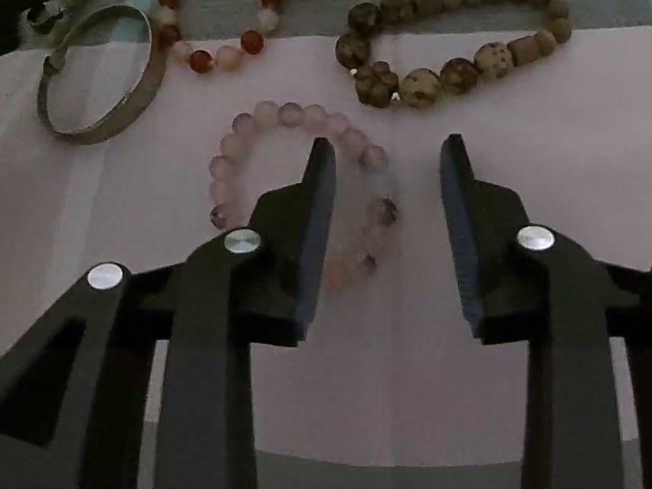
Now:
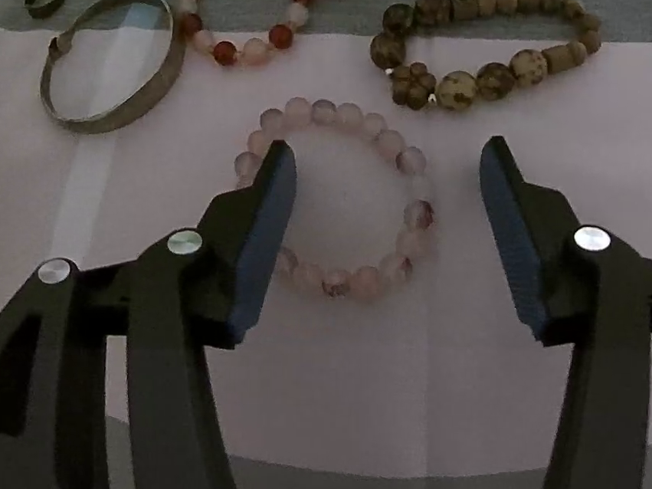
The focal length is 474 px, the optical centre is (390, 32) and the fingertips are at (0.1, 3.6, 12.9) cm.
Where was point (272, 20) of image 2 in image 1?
[245, 25]
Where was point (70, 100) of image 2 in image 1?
[64, 113]
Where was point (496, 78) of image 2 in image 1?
[458, 74]
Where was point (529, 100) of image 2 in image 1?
[496, 93]
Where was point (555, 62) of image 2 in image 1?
[520, 54]
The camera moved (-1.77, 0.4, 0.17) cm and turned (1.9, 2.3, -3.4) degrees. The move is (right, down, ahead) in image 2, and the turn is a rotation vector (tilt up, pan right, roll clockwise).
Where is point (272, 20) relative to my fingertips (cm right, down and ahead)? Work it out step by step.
In image 1: (245, 25)
Lens distortion: small
With the camera's turn undone = (245, 25) rotated by (-1.9, -2.3, 3.4) degrees = (224, 31)
Parallax in x = 224 - 272 = -48 px
Pixels from centre = 224 - 390 = -166 px
Depth = (focal length * move right - pixels from centre * move ahead) / parallax = (474 * (-1.77) - (-166) * 0.17) / (-48) = (-838.98 - (-28.22)) / (-48) = -810.76 / (-48) = 16.9 cm
Right of the camera = (x - centre x) * depth / focal length = (272 - 390) * 16.9 / 474 = -4.2 cm
Down from the camera = (y - centre y) * depth / focal length = (20 - 32) * 16.9 / 474 = -0.4 cm
Offset = (right, down, depth) - fingertips = (-4.2, -0.4, 16.9) - (0.1, 3.6, 12.9) = (-4.3, -4.0, 4.0) cm
Would the fingertips close on that exact spot? no
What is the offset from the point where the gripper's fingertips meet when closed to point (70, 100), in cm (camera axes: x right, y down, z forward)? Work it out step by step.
In image 1: (64, 113)
Lens distortion: too large to triangulate
Depth ~ 14.0 cm
Right of the camera ~ -11.5 cm
Down from the camera ~ 2.4 cm
Offset = (right, down, depth) - fingertips = (-11.5, 2.4, 14.0) - (0.1, 3.6, 12.9) = (-11.6, -1.2, 1.1) cm
Would the fingertips close on that exact spot? no
